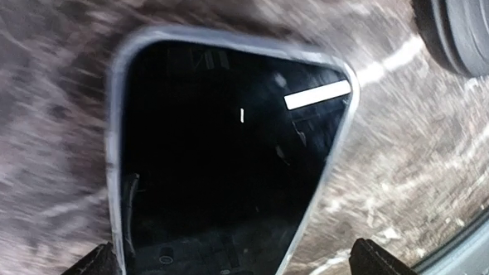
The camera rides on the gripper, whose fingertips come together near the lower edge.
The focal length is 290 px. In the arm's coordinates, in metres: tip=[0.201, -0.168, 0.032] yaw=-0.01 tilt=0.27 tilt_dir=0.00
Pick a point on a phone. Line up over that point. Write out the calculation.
Phone: pixel (220, 176)
Spot straight below the gripper: (225, 231)
Offset right in the image ≈ -0.001 m
Offset up in the image ≈ 0.027 m
Image right, in the arm's axes = (cos(yaw), sin(yaw)) = (cos(-0.01), sin(-0.01)) = (1.000, -0.010)
Image up, in the arm's axes = (-sin(yaw), cos(yaw)) = (0.010, 1.000)
Move = offset right × image right + offset up × image up = -0.001 × (1.000, -0.010) + 0.027 × (0.010, 1.000) = (-0.001, 0.027) m
New position = tip + move = (0.201, -0.168) + (-0.001, 0.027) = (0.200, -0.141) m
Distance to move = √((-0.001)² + 0.027²) = 0.027 m
Lined up before the move (within 0.02 m)? 0.027 ≥ 0.02, so no
